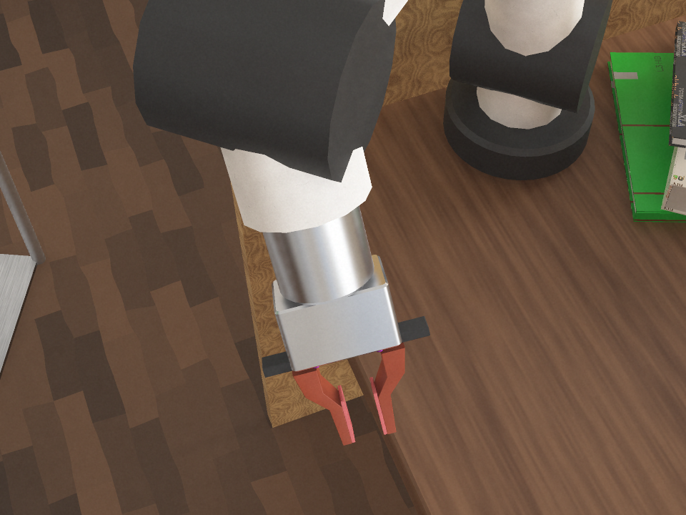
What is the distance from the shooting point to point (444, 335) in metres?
0.72

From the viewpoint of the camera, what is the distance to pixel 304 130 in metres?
0.45

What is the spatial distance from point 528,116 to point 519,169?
0.129 feet

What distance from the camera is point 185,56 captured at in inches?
17.79

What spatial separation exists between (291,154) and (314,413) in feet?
3.04

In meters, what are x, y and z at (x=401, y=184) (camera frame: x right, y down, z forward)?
(0.044, -0.055, 0.796)

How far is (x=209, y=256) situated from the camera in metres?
1.50

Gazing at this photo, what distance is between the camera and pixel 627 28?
983 mm

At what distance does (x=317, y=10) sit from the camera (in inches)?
17.54

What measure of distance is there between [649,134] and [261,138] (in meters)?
0.44

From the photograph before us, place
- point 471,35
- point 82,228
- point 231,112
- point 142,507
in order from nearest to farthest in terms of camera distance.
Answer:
1. point 231,112
2. point 471,35
3. point 142,507
4. point 82,228

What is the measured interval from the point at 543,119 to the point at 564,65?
0.07m

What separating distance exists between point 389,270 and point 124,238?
0.85 meters

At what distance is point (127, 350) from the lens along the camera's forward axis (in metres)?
1.41

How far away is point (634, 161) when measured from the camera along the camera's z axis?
2.594ft

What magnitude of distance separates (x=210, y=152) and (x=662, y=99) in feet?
2.98

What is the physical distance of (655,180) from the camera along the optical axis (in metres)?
0.78

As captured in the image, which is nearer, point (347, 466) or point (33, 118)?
point (347, 466)

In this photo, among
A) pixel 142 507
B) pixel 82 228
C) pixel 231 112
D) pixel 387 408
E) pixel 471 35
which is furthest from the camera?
pixel 82 228

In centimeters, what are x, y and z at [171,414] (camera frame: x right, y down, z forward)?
(-22.1, 20.2, 135.5)

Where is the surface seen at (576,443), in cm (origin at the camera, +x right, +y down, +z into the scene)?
(14.9, 11.8, 67.1)

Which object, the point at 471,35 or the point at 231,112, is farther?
the point at 471,35

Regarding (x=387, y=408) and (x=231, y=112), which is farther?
(x=387, y=408)
